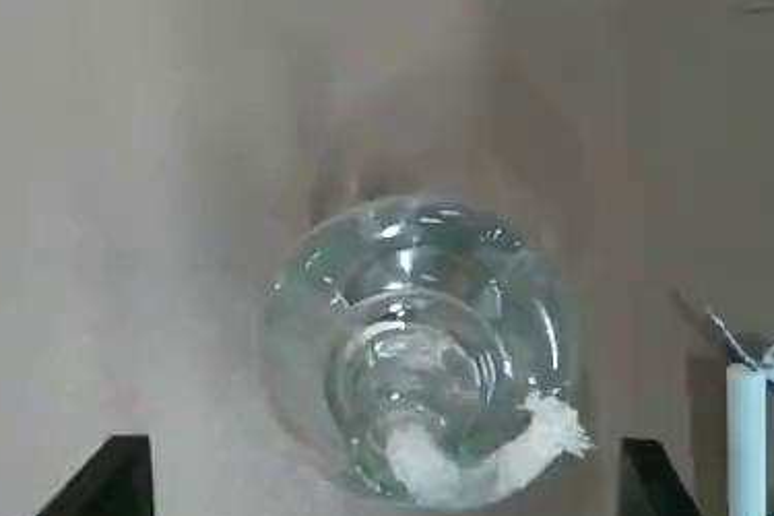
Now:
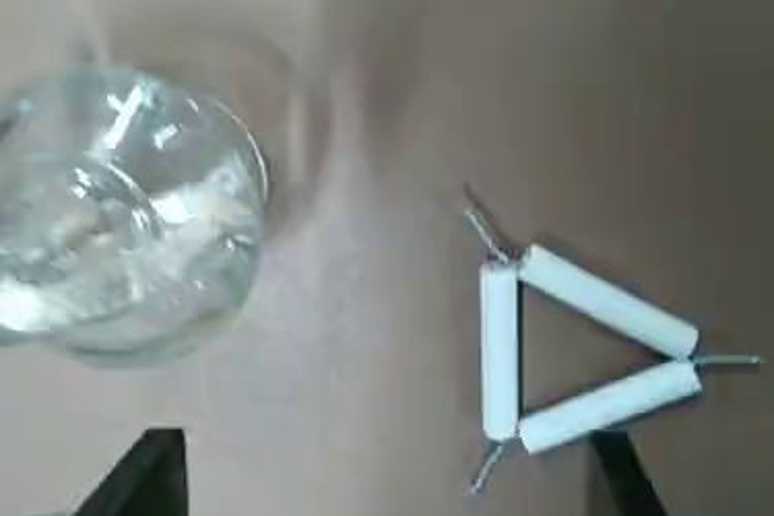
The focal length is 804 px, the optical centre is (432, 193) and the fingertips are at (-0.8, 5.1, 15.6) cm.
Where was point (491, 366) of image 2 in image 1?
[739, 466]
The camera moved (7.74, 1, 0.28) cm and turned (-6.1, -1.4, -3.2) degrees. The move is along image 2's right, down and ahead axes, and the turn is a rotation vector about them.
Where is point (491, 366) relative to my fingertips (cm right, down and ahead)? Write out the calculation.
Match in image 1: (739, 466)
Lens distortion: small
With the camera's turn undone = (739, 466) rotated by (6.1, 1.4, 3.2) degrees = (739, 392)
Disparity in x = 739 - 491 = 248 px
Pixels from centre = 739 - 432 = 307 px
Depth = (focal length * move right - pixels from centre * move ahead) / disparity = (804 * 7.74 - 307 * 0.28) / 248 = (6222.96 - 85.96) / 248 = 6137 / 248 = 24.7 cm
Right of the camera = (x - centre x) * depth / focal length = (491 - 432) * 24.7 / 804 = 1.8 cm
Down from the camera = (y - centre y) * depth / focal length = (366 - 193) * 24.7 / 804 = 5.3 cm
From the fingertips = (right, down, depth) - fingertips = (1.8, 5.3, 24.7) - (-0.8, 5.1, 15.6) = (2.6, 0.2, 9.1) cm
Would the fingertips close on that exact spot? no
